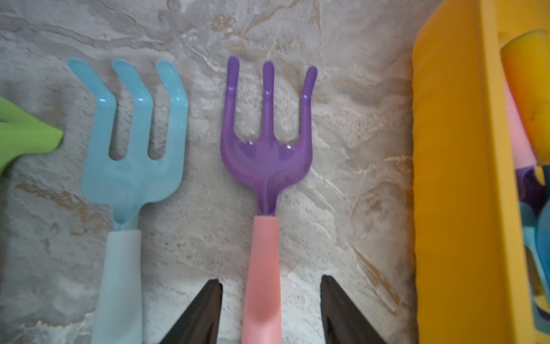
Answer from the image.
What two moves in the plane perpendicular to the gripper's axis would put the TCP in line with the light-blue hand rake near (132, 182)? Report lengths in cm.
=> Left: 9.3 centimeters, up: 2.6 centimeters.
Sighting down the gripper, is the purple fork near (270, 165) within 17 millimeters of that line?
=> No.
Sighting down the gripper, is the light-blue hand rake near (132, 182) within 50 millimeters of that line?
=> No.
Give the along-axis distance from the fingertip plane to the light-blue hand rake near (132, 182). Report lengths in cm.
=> Approx. 5.2 centimeters.
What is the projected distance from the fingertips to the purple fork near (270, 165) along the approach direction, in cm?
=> Approx. 6.6 centimeters.
